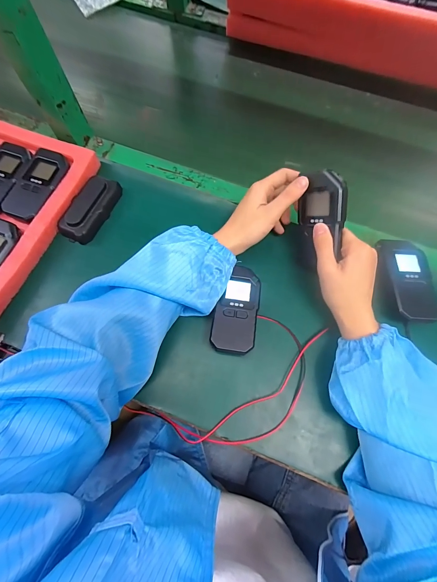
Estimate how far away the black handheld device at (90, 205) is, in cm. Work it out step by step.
Opposite edges: (111, 180), (72, 240)
Physical size ≈ 10.7 cm
Size in the image = √((111 - 72)² + (240 - 180)²) = 72 px
Focal length ≈ 270 px
Distance from the camera = focal length × physical size / size in the image = 270 × 10.7 / 72 = 40.1 cm
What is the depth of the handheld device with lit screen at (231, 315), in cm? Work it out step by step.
Opposite edges: (242, 265), (230, 353)
Physical size ≈ 11.4 cm
Size in the image = √((242 - 230)² + (353 - 265)²) = 89 px
Distance from the camera = focal length × physical size / size in the image = 270 × 11.4 / 89 = 34.6 cm
